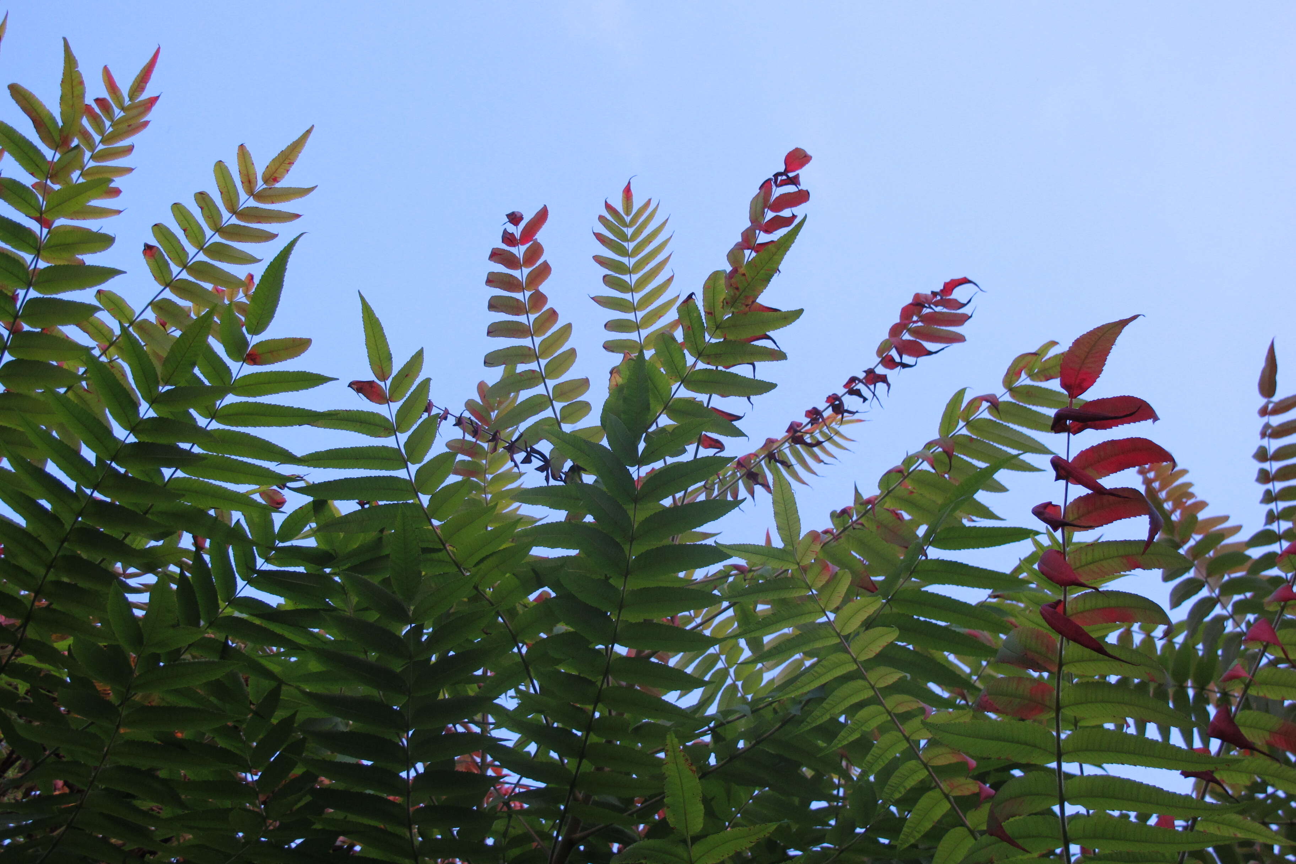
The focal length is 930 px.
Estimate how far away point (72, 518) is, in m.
0.638
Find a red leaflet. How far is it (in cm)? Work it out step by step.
Position in the image: (1119, 456)
Opposite edges: (1071, 463), (1168, 452)
Size in the image = √((1168 - 1071)² + (463 - 452)²) = 98 px
Actual size ≈ 5.6 cm
Depth = focal length · actual size / size in the image = 930 · 5.6 / 98 = 53.1 cm
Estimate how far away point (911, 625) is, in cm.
62.8
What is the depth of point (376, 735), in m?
0.602
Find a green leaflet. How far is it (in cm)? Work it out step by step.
Position in the image: (1135, 797)
Opposite edges: (1054, 787), (1234, 810)
Size in the image = √((1234 - 1054)² + (810 - 787)²) = 181 px
Actual size ≈ 10.2 cm
Depth = focal length · actual size / size in the image = 930 · 10.2 / 181 = 52.4 cm
